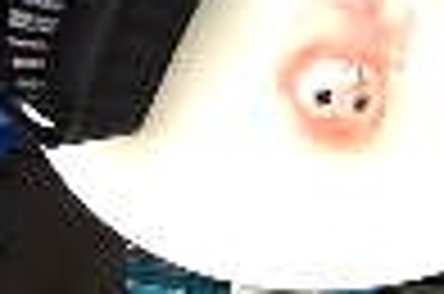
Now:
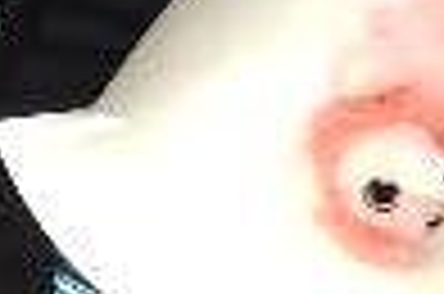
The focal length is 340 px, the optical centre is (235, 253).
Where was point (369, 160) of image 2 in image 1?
[312, 82]
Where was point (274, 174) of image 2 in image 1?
[269, 127]
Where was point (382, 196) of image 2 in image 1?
[324, 99]
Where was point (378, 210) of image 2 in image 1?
[325, 108]
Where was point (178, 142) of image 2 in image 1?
[204, 130]
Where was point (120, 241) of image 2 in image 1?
[178, 215]
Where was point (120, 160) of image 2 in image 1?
[166, 157]
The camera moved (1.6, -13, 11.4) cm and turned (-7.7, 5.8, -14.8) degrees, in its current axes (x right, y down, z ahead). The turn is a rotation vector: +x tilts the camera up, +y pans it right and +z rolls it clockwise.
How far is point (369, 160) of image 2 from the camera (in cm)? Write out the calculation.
In image 1: (312, 82)
Lens distortion: too large to triangulate
Estimated depth ≈ 16.0 cm
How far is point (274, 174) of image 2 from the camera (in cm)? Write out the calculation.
In image 1: (269, 127)
Lens distortion: too large to triangulate
Estimated depth ≈ 26.1 cm
